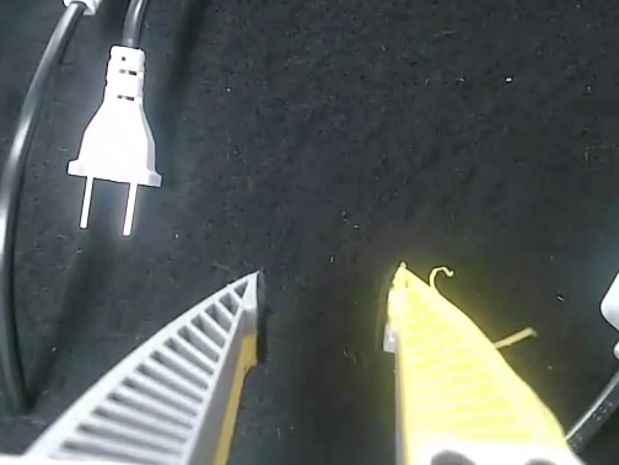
(1) Depth reading at the loose white two-prong plug at pixel 114,154? Reply in plain English.
Solution: I'd say 15.4 centimeters.
(2) Work out how far the surface at 431,172 is from the surface at 425,58. Reply in plain English.
Solution: It's about 3.9 centimeters.
(3) Give me the range from the camera to the surface at 290,261. Reply in plain English.
Solution: That's 16.2 centimeters.
(4) How far back from the lens is the surface at 270,346? Reply in plain English.
Solution: 15.6 centimeters or so.
(5) distance from camera to the surface at 431,172? Reply in plain English.
Solution: That's 16.8 centimeters.
